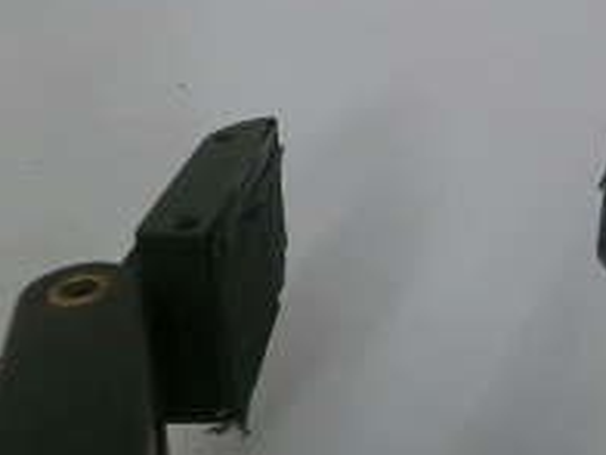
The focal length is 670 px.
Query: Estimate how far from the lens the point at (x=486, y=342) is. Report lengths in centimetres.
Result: 15 centimetres
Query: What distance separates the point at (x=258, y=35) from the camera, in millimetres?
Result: 163 millimetres
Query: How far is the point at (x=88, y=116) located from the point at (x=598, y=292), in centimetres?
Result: 12 centimetres
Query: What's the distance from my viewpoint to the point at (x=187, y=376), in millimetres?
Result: 86 millimetres
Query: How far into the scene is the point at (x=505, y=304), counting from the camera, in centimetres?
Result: 15 centimetres
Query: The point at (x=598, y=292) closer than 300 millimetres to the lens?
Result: yep
